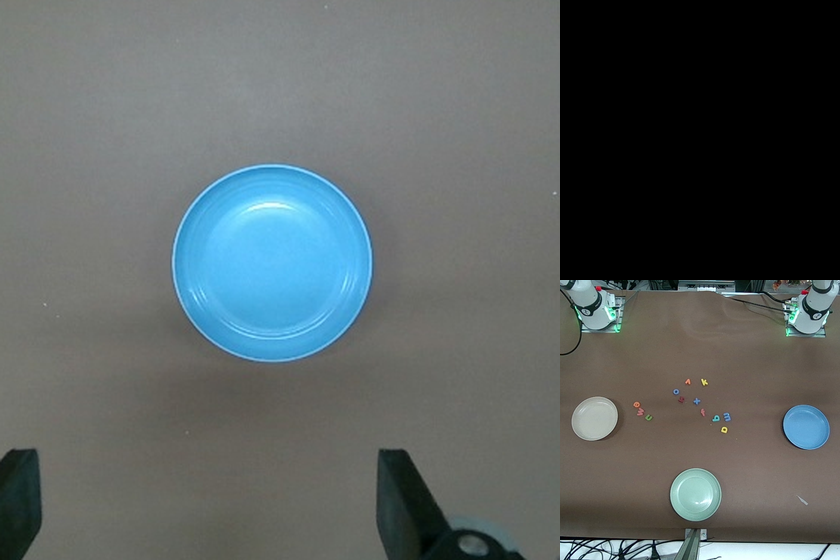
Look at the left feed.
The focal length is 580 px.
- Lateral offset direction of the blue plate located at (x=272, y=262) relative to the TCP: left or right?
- Right
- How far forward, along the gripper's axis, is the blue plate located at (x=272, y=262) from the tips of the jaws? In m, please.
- ~0.420 m
